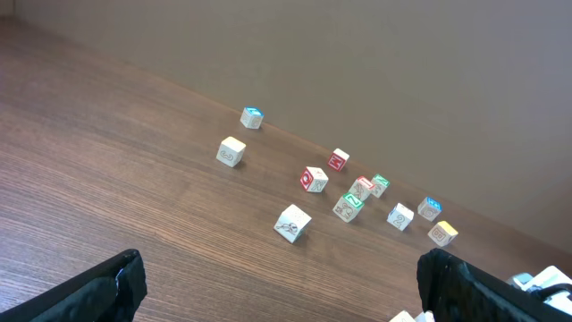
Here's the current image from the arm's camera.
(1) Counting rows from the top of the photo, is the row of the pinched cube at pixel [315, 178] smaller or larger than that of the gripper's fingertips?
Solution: smaller
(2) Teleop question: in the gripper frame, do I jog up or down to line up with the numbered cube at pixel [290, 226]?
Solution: down
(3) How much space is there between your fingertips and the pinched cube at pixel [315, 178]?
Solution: about 35.8 cm
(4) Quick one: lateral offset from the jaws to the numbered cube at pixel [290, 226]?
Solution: 0.5 cm to the right
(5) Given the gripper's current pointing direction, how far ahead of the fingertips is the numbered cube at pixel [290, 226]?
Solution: about 20.6 cm
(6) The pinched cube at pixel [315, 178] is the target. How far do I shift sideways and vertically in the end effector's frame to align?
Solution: 4.3 cm to the right, 14.9 cm down
